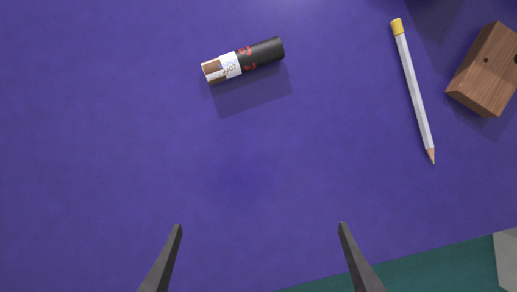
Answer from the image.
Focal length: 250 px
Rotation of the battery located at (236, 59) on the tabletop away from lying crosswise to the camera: 20 deg
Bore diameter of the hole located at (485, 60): 0.4 centimetres
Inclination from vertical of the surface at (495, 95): 90 deg
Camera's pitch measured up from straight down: 7 deg
